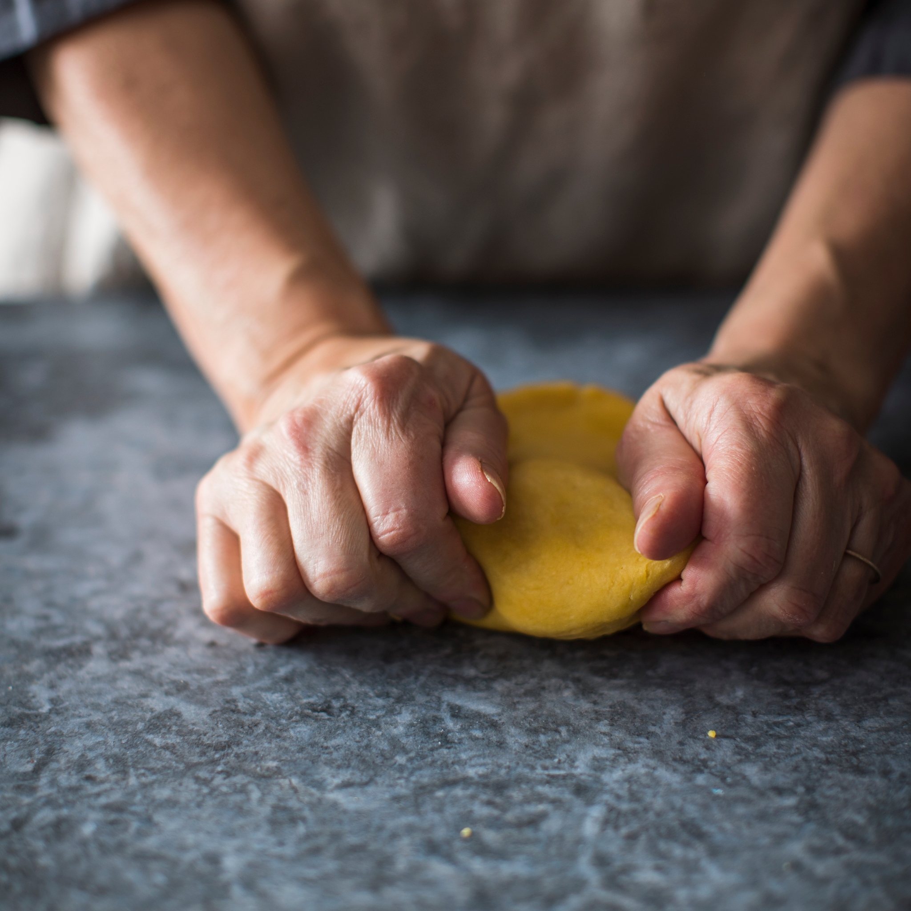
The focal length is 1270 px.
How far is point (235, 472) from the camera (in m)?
0.41
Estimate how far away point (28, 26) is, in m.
0.52
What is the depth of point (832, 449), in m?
0.40
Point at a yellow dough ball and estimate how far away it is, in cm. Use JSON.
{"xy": [566, 521], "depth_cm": 41.2}
